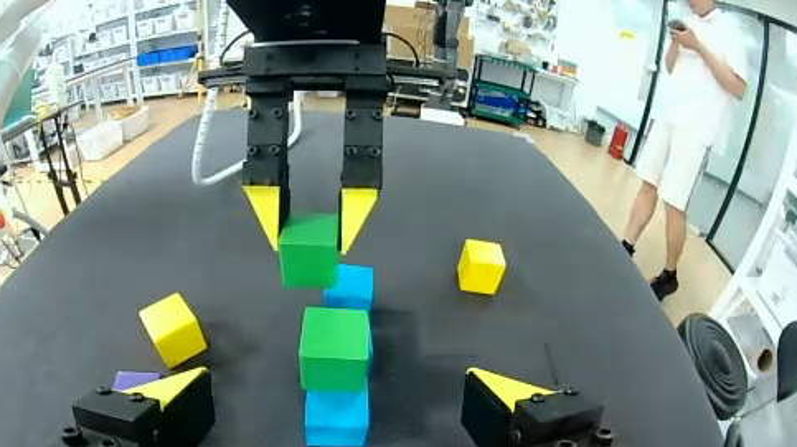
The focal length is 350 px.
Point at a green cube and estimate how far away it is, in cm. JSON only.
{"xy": [334, 337], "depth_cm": 15.2}
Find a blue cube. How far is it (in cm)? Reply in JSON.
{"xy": [337, 416], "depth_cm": 15.1}
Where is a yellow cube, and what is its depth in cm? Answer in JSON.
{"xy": [169, 320], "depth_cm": 18.5}
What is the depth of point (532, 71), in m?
3.419
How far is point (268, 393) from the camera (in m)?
0.187
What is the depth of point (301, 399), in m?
0.185
